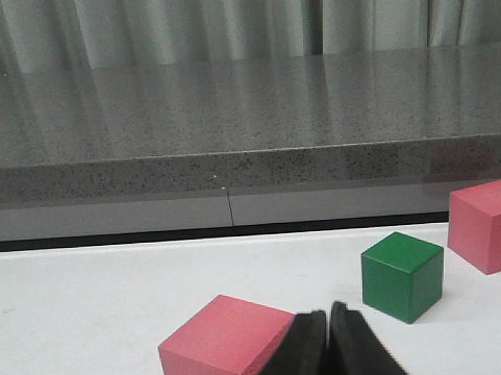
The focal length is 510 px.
Pick the item nearer the photo's left edge: the pink cube near <496, 218> or the green cube near <401, 266>?
Options: the pink cube | the green cube
Answer:
the green cube
Which direction would be a mistaken instruction for sliding from the green cube near <401, 266> over to the pink cube near <496, 218> in this image, right or left?
Options: left | right
Answer:
left
